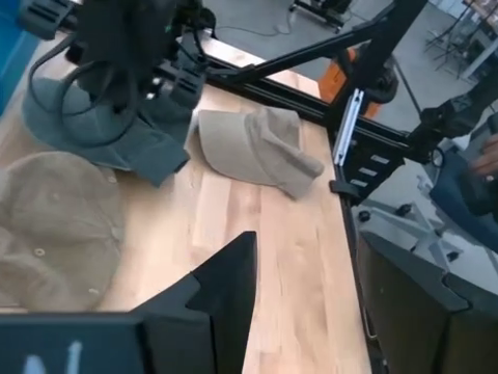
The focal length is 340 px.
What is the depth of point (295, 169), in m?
0.55
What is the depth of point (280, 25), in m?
3.48
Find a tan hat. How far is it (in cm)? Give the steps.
Location: (249, 140)
Opposite edges: (199, 124), (321, 163)
Size in pixels = sqrt((321 - 199)^2 + (163 - 124)^2) = 128 px
Physical size: about 20.1 cm
Depth = focal length * physical size / size in pixels = 340 * 20.1 / 128 = 53.4 cm
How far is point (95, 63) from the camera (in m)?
0.32
